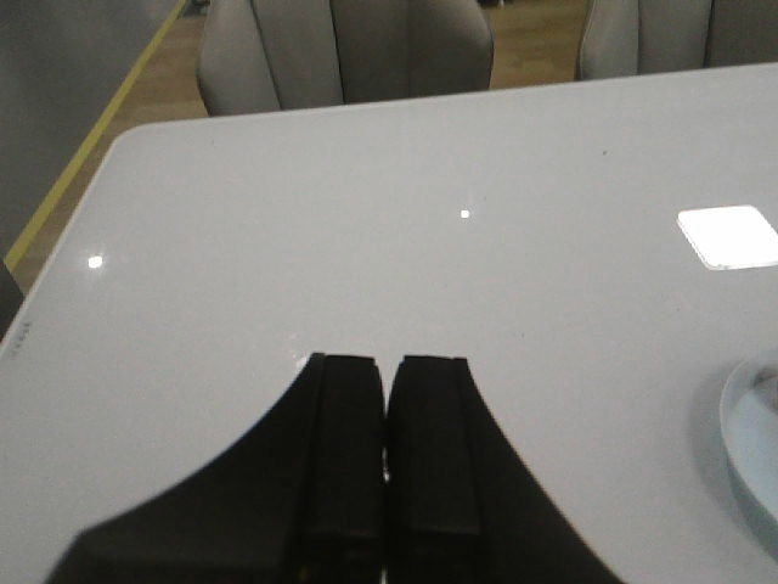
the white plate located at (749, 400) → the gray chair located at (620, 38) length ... 66.6 cm
